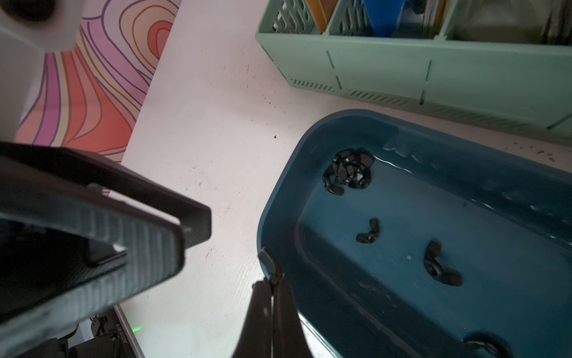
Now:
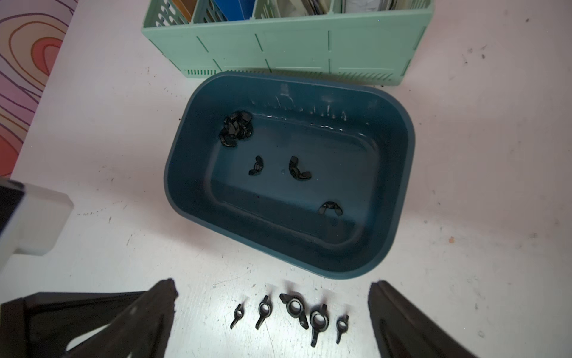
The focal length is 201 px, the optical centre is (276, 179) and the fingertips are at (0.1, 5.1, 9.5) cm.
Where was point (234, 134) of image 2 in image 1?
[345, 180]
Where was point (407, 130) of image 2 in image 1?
out of view
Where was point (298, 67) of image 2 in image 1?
[478, 109]
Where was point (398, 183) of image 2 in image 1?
out of view
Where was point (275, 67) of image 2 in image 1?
[434, 102]
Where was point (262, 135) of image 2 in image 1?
[386, 191]
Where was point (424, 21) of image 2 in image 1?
out of view
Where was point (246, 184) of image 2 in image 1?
[349, 250]
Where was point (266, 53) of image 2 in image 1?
[432, 84]
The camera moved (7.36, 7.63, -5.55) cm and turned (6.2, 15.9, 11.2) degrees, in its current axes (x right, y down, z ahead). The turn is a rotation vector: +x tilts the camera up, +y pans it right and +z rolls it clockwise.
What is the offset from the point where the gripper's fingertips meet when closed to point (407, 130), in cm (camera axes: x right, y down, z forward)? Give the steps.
In image 1: out of view, so can't triangulate
Estimated depth ≈ 17.0 cm
Right of the camera ≈ 11.1 cm
Down from the camera ≈ -3.8 cm
Offset = (right, down, depth) − fingertips = (11.1, -3.8, 17.0) − (0.1, 5.1, 9.5) = (11.0, -8.9, 7.5) cm
Would the fingertips close on that exact spot? no
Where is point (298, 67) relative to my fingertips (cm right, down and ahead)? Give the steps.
In image 1: (478, 109)
Lens distortion: small
Without the rotation = (478, 109) rotated by (-6.2, -15.9, -11.2) degrees = (373, 118)
Disparity in x = 373 − 298 = 75 px
Pixels from centre = 373 − 276 = 97 px
Depth = (focal length × move right − pixels from centre × move ahead) ÷ disparity = (201 × 7.36 − 97 × (-5.55)) ÷ 75 = (1479.36 − (-538.35)) ÷ 75 = 2017.71 ÷ 75 = 26.9 cm
Right of the camera ≈ 3.0 cm
Down from the camera ≈ -14.0 cm
Offset = (right, down, depth) − fingertips = (3.0, -14.0, 26.9) − (0.1, 5.1, 9.5) = (2.9, -19.1, 17.4) cm
Would the fingertips close on that exact spot? no
